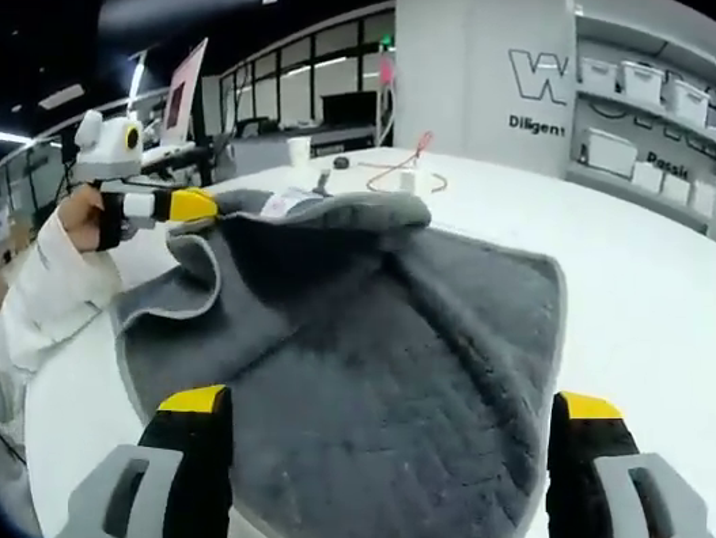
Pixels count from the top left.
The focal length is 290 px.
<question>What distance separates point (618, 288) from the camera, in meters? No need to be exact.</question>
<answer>0.22 meters.</answer>
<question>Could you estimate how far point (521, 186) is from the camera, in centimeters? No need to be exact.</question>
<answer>59 centimeters.</answer>
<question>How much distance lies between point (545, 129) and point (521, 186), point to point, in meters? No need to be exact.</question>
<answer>1.93 meters.</answer>
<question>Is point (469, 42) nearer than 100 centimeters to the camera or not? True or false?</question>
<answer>False.</answer>
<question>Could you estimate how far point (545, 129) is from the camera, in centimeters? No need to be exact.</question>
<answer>180 centimeters.</answer>
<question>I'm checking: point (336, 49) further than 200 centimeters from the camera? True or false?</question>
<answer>True.</answer>
